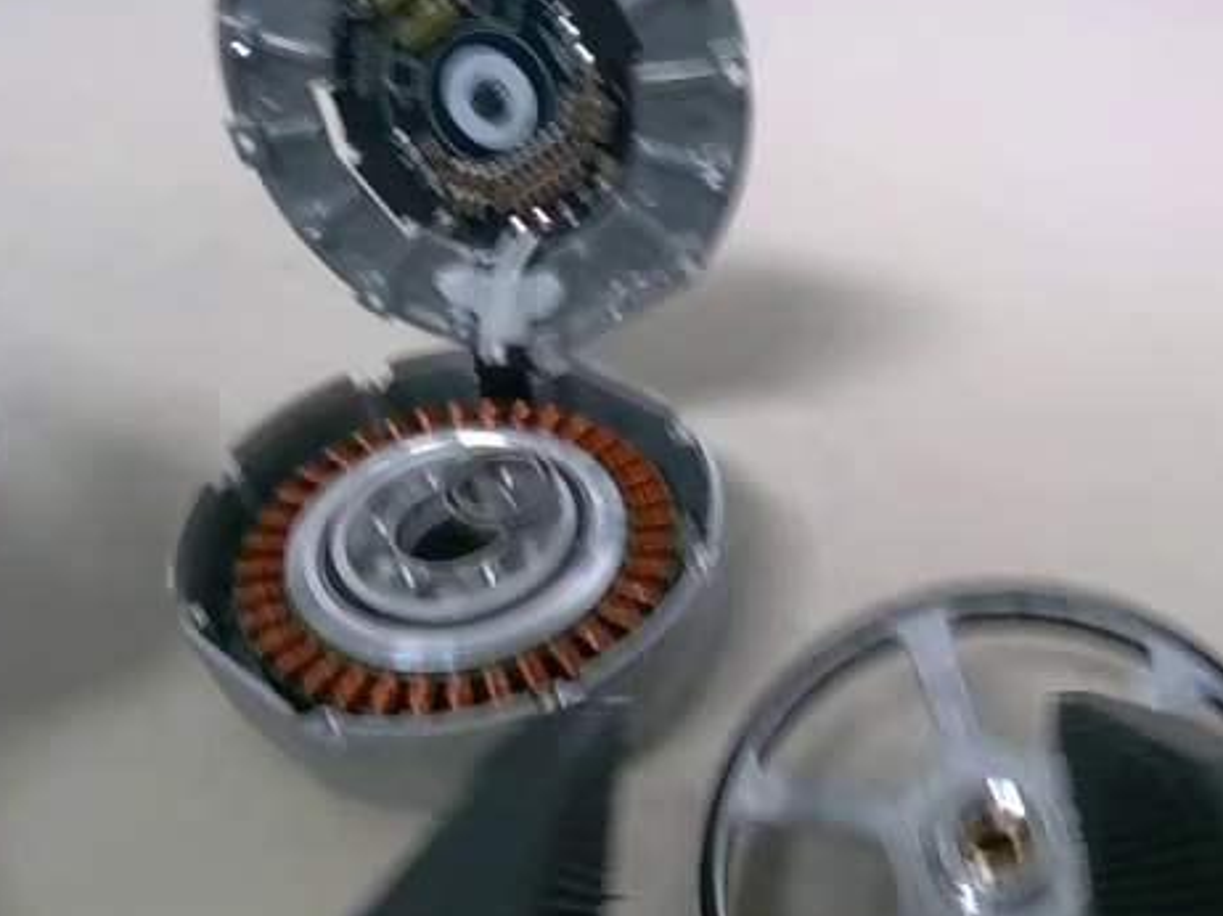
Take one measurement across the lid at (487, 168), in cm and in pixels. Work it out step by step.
True span ≈ 8.9 cm
Edge pixels: (255, 168), (742, 168)
Apparent span = 742 - 255 = 487 px
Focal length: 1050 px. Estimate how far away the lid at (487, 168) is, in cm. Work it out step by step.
Distance = focal length * true span / apparent span = 1050 * 8.9 / 487 = 19.2 cm
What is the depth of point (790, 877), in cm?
16.7
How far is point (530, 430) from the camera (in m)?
0.206
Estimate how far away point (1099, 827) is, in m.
0.103
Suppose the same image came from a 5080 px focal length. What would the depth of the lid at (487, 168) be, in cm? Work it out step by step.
Distance = focal length * true span / apparent span = 5080 * 8.9 / 487 = 92.8 cm
